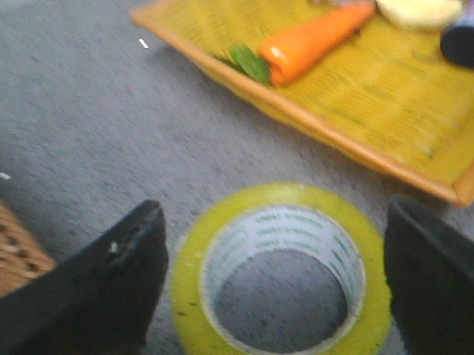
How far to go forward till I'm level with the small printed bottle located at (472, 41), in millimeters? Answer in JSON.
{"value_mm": 294}
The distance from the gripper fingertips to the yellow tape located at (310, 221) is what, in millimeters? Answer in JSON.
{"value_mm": 148}
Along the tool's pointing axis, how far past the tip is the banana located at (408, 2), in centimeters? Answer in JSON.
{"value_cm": 35.1}
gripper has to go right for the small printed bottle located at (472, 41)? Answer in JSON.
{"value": true}
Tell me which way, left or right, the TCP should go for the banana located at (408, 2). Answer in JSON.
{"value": "right"}
